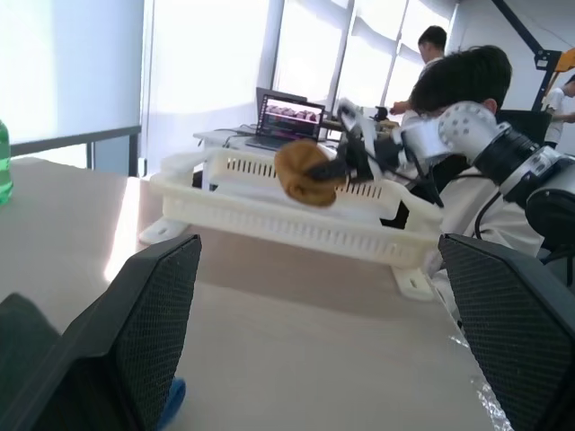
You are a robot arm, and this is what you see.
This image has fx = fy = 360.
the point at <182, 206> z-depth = 43.0cm
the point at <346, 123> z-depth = 45.7cm
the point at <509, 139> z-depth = 39.2cm
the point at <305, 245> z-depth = 43.2cm
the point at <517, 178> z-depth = 38.6cm
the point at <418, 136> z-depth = 43.7cm
